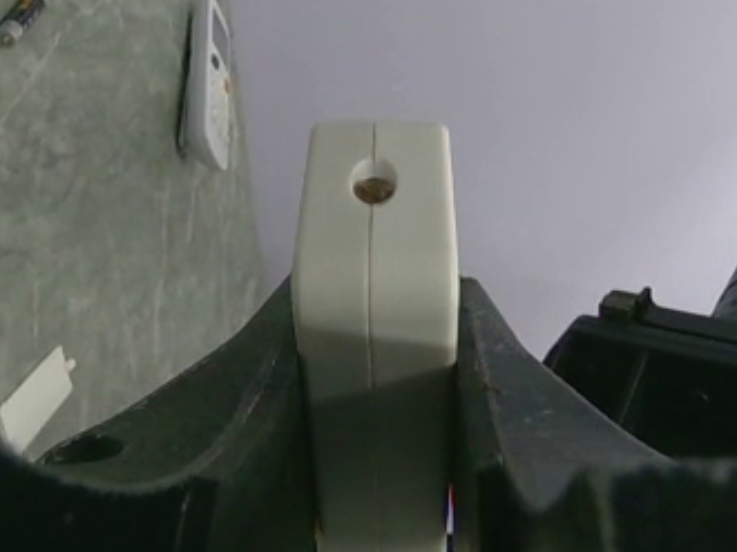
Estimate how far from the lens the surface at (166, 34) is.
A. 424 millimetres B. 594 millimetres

B

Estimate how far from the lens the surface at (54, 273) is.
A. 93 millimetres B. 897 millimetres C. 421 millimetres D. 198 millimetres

C

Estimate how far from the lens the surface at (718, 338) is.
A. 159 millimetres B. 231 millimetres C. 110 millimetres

B

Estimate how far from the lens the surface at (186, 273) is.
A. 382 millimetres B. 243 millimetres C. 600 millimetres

C

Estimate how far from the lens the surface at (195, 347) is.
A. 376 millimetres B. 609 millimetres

B

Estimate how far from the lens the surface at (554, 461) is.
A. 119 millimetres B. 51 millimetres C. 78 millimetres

C

